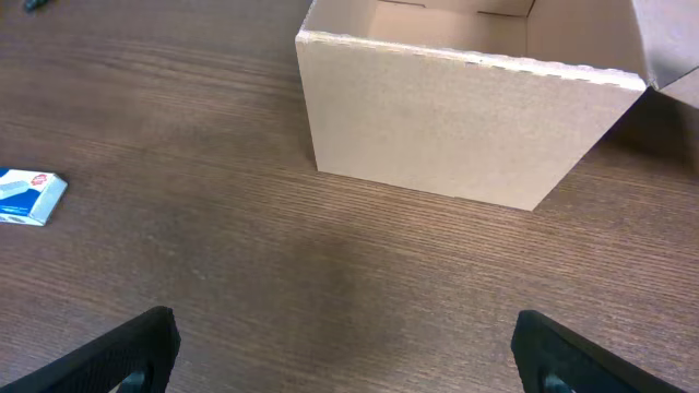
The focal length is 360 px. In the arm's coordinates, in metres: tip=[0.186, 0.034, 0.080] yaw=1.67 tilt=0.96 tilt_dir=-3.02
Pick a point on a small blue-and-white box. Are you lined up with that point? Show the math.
Small blue-and-white box: pixel (33, 190)
Spot straight below the gripper: (352, 359)
Error right in the picture ≈ -0.194 m
Error up in the picture ≈ 0.093 m
Picture right, in the arm's axes = (cos(yaw), sin(yaw)) = (cos(1.67), sin(1.67)) = (-0.099, 0.995)
Picture up, in the arm's axes = (-sin(yaw), cos(yaw)) = (-0.995, -0.099)
Move = error right × picture right + error up × picture up = -0.194 × (-0.099, 0.995) + 0.093 × (-0.995, -0.099) = (-0.073, -0.202) m
New position = tip + move = (0.186, 0.034) + (-0.073, -0.202) = (0.113, -0.168) m
Length of the move = √((-0.073)² + (-0.202)²) = 0.215 m
Lined up (within 0.02 m)? 0.215 ≥ 0.02, so no
